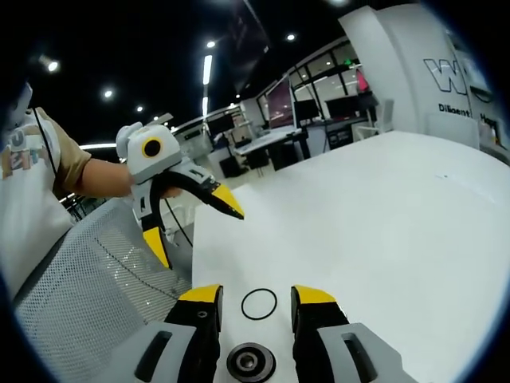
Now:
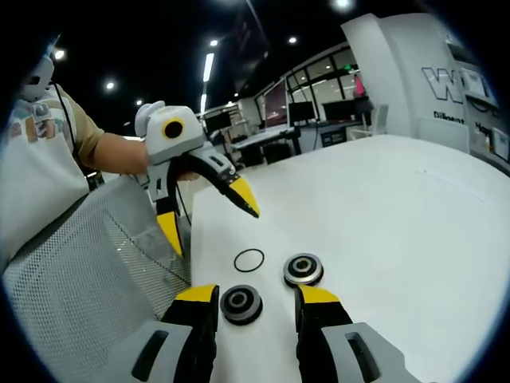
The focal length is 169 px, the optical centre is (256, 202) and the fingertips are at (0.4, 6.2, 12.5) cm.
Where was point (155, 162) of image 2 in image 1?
[138, 181]
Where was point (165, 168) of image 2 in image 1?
[148, 187]
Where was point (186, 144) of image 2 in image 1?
[165, 160]
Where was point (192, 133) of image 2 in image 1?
[170, 150]
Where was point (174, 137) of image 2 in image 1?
[154, 155]
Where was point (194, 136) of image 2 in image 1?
[172, 152]
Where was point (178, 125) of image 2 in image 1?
[156, 143]
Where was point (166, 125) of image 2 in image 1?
[145, 145]
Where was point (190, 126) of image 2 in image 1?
[168, 143]
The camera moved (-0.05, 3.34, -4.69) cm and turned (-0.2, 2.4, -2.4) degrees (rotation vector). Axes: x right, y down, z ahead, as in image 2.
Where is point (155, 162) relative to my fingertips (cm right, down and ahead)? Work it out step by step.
Same point in image 1: (138, 181)
Lens distortion: too large to triangulate
Depth ≈ 18.8 cm
Right of the camera ≈ -13.3 cm
Down from the camera ≈ -5.3 cm
From the fingertips = (right, down, depth) − fingertips = (-13.3, -5.3, 18.8) − (0.4, 6.2, 12.5) = (-13.7, -11.5, 6.3) cm
Between the fingers? no
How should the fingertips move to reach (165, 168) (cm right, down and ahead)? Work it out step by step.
Same point in image 1: (148, 187)
Lens distortion: too large to triangulate
Depth ≈ 19.0 cm
Right of the camera ≈ -11.7 cm
Down from the camera ≈ -4.4 cm
From the fingertips = (right, down, depth) − fingertips = (-11.7, -4.4, 19.0) − (0.4, 6.2, 12.5) = (-12.1, -10.6, 6.5) cm
Between the fingers? no
